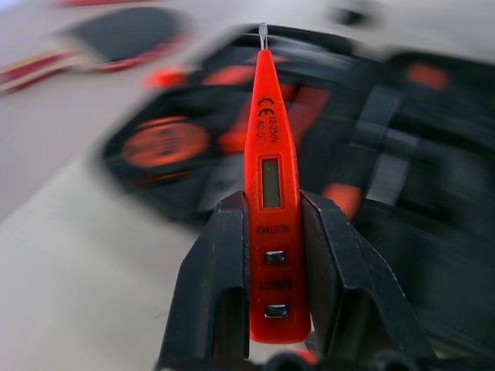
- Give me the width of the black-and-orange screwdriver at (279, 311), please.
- Approximately 1.6 centimeters.
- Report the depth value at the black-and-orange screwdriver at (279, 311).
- Close to 8.0 centimeters.
